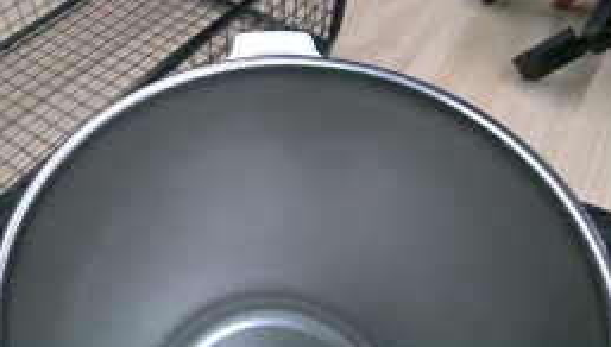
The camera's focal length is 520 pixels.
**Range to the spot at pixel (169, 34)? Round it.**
Roughly 16 inches.

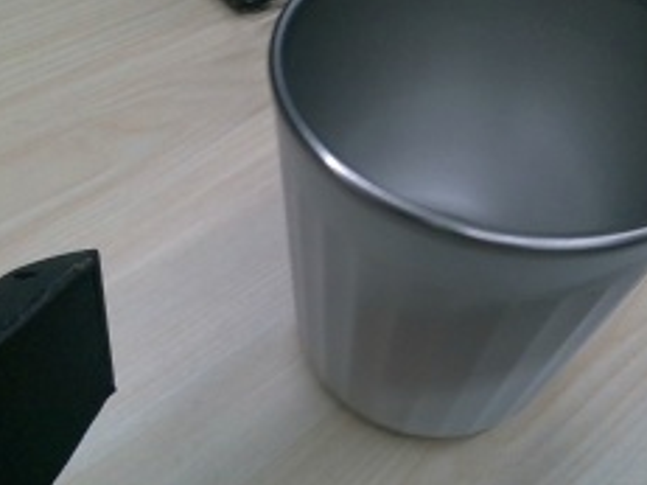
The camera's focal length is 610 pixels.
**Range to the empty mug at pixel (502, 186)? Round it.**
Roughly 7 inches.

